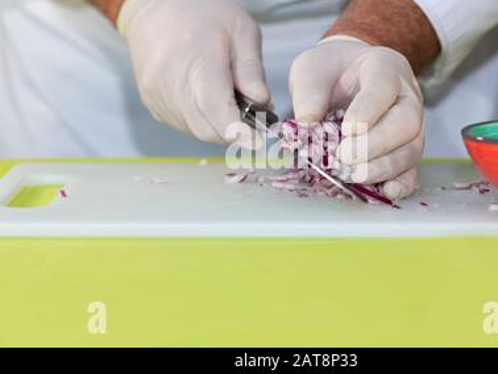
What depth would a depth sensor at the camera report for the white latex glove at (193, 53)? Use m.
1.216 m.
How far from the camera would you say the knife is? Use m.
1.179 m.
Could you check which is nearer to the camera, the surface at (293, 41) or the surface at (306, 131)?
The surface at (306, 131).
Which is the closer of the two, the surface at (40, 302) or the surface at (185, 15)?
The surface at (40, 302).
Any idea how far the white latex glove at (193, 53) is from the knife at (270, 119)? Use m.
0.082 m.
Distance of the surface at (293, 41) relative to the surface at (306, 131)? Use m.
0.293 m.
